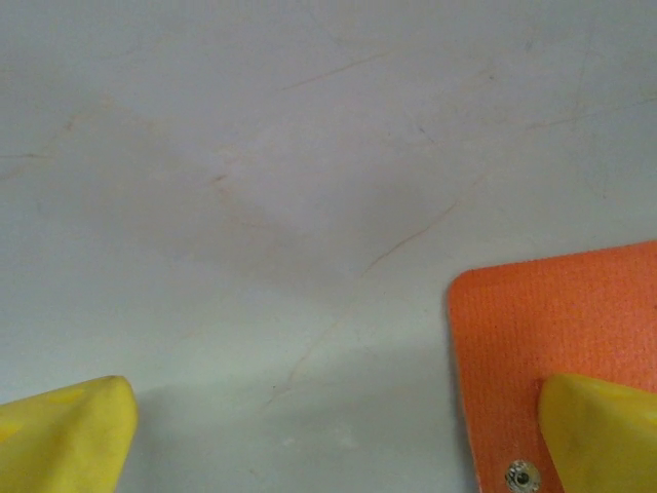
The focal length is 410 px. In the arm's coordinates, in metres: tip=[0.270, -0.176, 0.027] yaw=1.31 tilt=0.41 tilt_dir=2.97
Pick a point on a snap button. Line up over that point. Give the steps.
Snap button: at (522, 475)
Going straight down, the gripper lands at: (337, 377)
Offset right in the image ≈ 0.045 m
Offset up in the image ≈ -0.023 m
Image right, in the arm's axes = (cos(yaw), sin(yaw)) = (cos(1.31), sin(1.31)) = (0.258, 0.966)
Image up, in the arm's axes = (-sin(yaw), cos(yaw)) = (-0.966, 0.258)
Move = offset right · image right + offset up · image up = 0.045 · (0.258, 0.966) + (-0.023) · (-0.966, 0.258) = (0.034, 0.038) m
New position = tip + move = (0.270, -0.176) + (0.034, 0.038) = (0.304, -0.138) m
Length of the move = √(0.034² + 0.038²) = 0.051 m
Lined up to begin with (within 0.02 m)? 0.051 ≥ 0.02, so no
